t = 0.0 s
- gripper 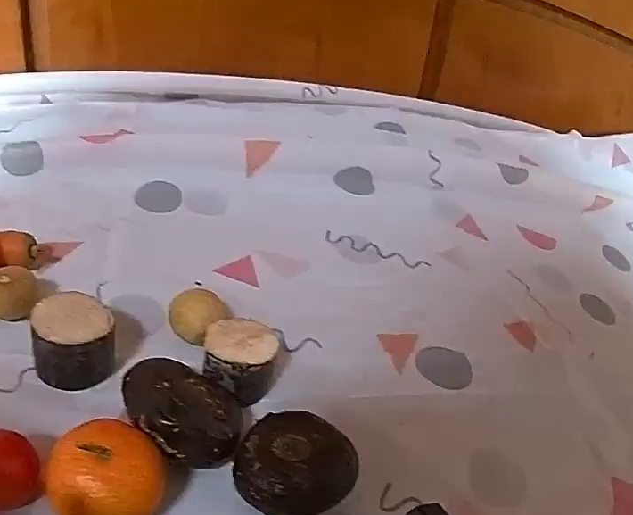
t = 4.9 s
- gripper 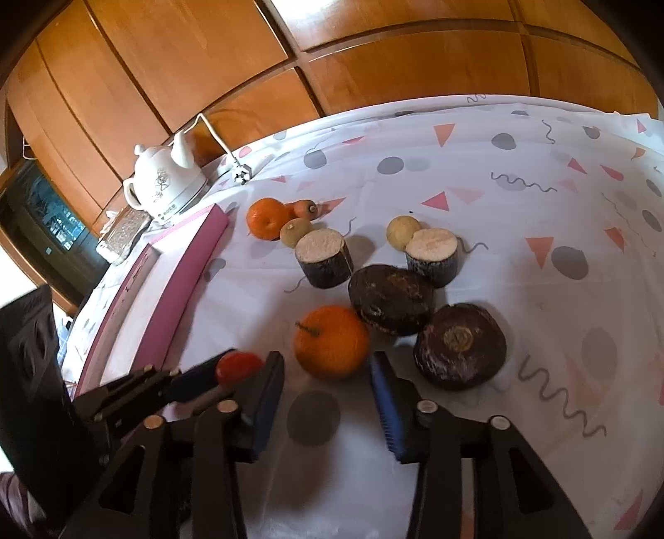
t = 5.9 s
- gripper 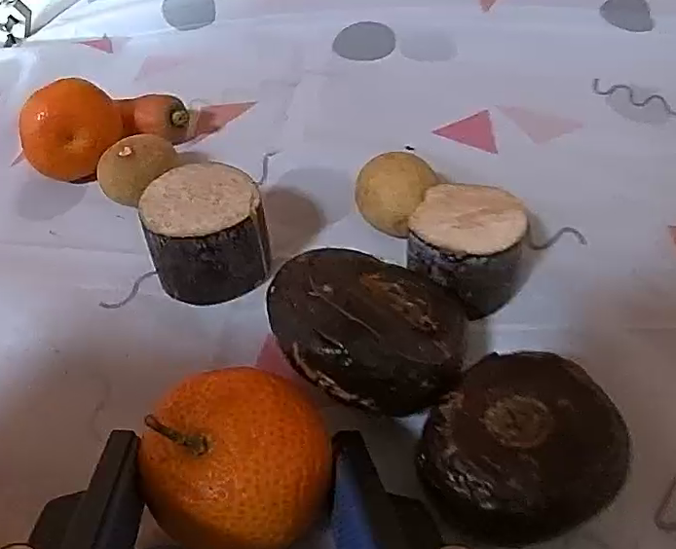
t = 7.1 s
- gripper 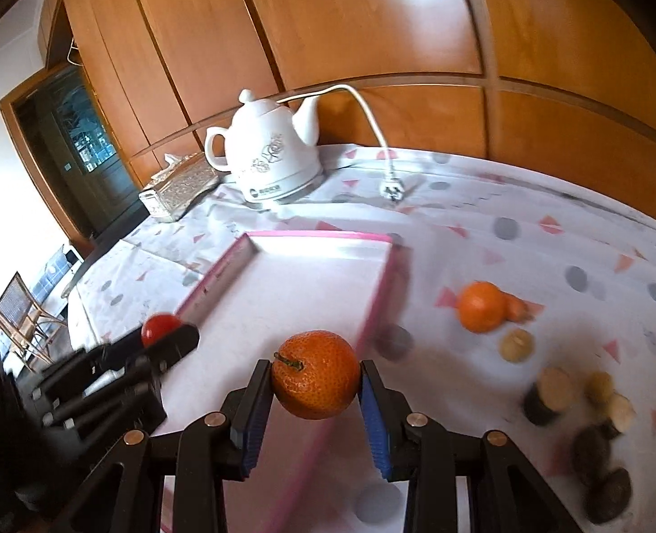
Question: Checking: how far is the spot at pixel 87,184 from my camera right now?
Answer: About 271 cm.

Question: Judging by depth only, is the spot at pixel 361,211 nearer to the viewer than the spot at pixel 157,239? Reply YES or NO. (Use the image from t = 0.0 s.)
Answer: NO.

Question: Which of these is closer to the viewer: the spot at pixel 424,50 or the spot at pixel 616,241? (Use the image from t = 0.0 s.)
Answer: The spot at pixel 616,241.

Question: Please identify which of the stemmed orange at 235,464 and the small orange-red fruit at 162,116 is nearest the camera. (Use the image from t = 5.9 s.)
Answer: The stemmed orange.

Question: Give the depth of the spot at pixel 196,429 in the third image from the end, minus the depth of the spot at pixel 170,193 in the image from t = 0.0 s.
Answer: -28 cm.

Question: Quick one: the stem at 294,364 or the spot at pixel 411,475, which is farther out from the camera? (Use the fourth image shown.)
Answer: The stem at 294,364.

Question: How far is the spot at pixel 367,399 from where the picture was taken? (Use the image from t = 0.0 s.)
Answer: About 24 cm.

